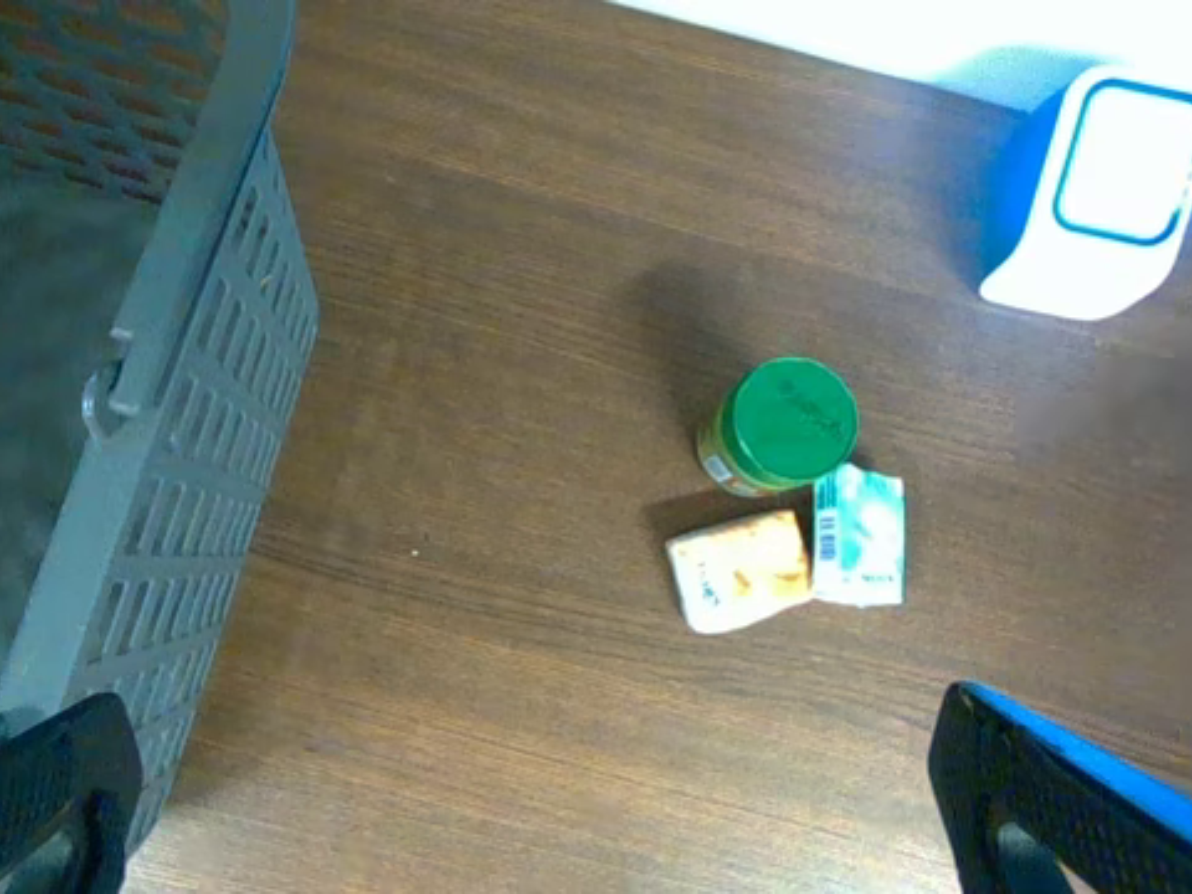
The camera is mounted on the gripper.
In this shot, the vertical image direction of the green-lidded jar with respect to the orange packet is up.
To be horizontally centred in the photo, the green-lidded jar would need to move left.
